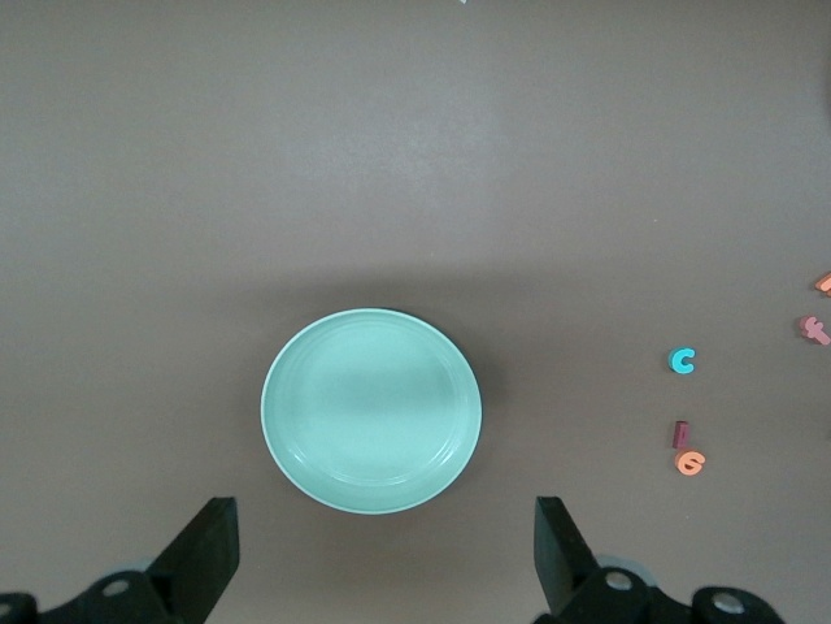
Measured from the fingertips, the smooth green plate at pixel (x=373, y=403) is 308 millimetres away.
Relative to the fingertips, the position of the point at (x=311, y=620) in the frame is lower.
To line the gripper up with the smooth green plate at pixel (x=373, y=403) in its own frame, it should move 33 millimetres to the left and 45 millimetres down.
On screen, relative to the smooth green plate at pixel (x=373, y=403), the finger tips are lower.
